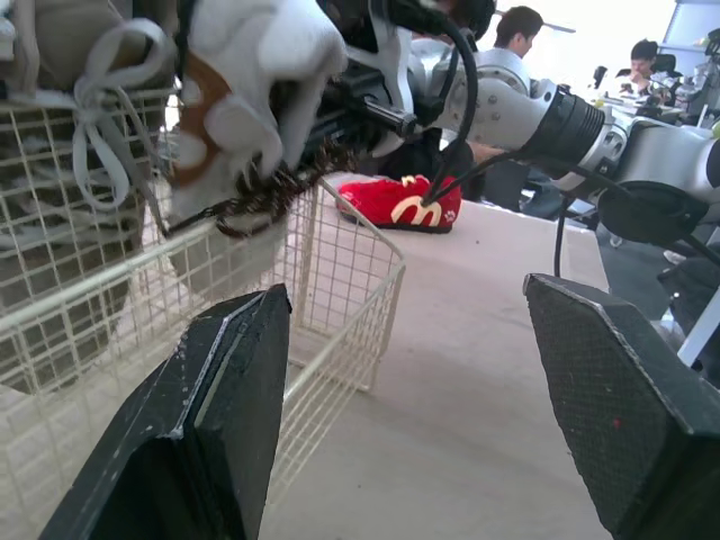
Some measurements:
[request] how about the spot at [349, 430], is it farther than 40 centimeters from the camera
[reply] No.
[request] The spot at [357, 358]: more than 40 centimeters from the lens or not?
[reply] No.
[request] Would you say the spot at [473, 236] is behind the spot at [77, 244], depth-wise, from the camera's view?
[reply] Yes.
